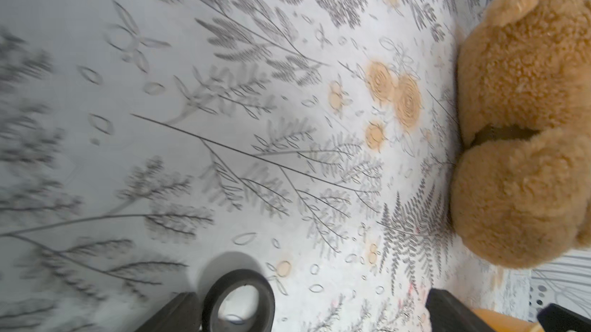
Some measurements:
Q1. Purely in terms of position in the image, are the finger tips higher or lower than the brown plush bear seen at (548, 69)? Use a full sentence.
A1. In the image, the finger tips appear lower than the brown plush bear seen at (548, 69).

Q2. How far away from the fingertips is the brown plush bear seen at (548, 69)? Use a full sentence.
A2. The distance from the fingertips to the brown plush bear is 25.7 centimeters.

